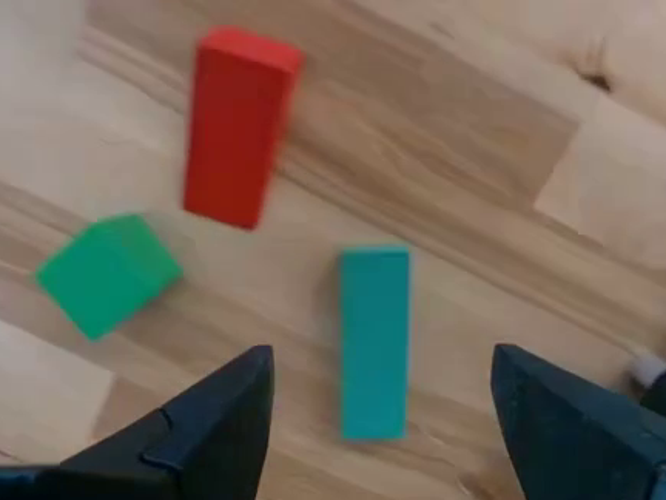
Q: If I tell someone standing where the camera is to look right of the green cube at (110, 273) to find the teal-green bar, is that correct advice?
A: Yes
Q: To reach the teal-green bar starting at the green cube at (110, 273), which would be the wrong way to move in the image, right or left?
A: Left
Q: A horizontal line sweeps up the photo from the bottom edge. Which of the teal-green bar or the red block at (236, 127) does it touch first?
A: The teal-green bar
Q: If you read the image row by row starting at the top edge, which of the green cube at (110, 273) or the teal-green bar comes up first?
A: The green cube
